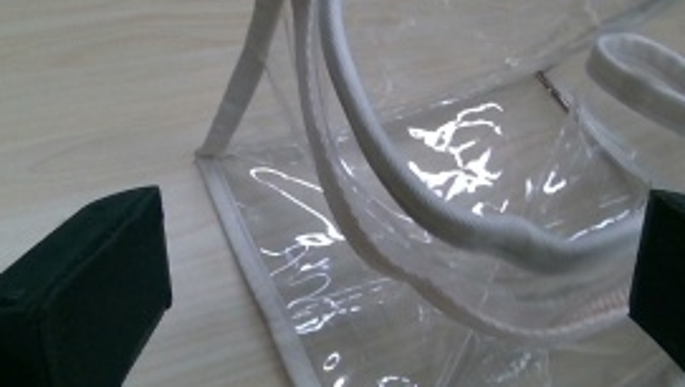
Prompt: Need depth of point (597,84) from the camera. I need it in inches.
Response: Depth: 15.2 inches.

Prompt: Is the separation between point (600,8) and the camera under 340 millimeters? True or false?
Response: False

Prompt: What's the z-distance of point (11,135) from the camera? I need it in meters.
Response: The depth is 0.275 meters.

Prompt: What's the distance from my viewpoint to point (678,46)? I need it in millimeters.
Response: 435 millimeters or so.

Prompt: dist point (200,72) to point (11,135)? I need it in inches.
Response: That's roughly 4.1 inches.

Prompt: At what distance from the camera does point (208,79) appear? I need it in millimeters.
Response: That's 318 millimeters.

